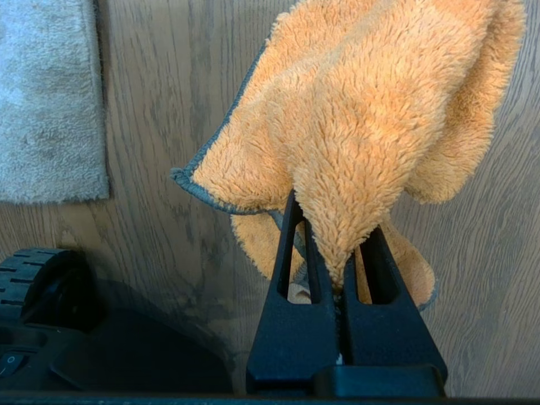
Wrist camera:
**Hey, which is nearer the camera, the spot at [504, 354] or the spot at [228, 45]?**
the spot at [228, 45]

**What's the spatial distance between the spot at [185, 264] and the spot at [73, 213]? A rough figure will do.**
0.16 m

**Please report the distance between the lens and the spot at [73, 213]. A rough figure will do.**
0.50 m

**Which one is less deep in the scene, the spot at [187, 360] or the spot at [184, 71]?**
the spot at [184, 71]

